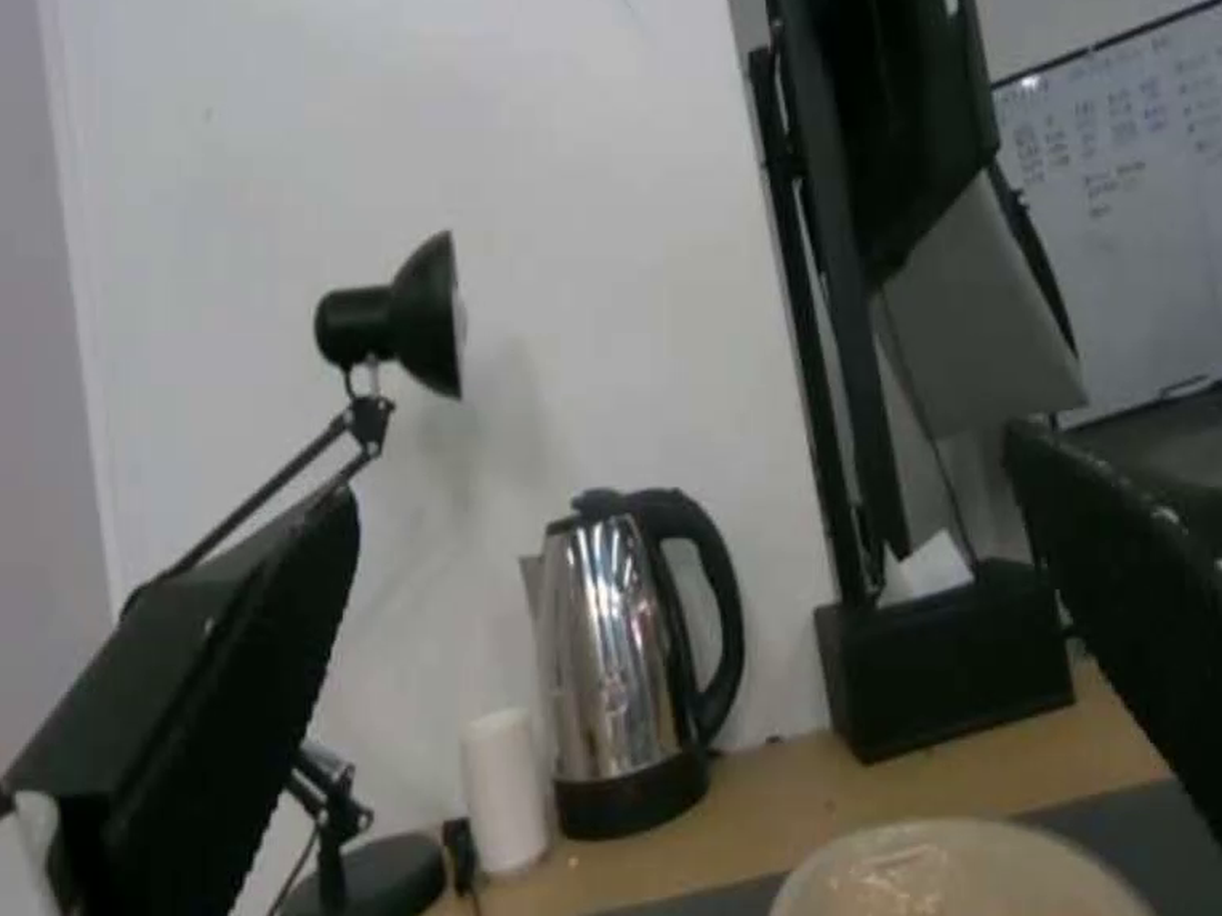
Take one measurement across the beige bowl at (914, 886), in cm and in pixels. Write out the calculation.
Actual span ≈ 14.3 cm
Edges: (776, 895), (1117, 874)
Apparent span = √((1117 − 776)² + (895 − 874)²) = 342 px
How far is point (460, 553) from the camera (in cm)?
88.1
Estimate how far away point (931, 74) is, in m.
0.791
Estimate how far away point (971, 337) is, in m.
1.780
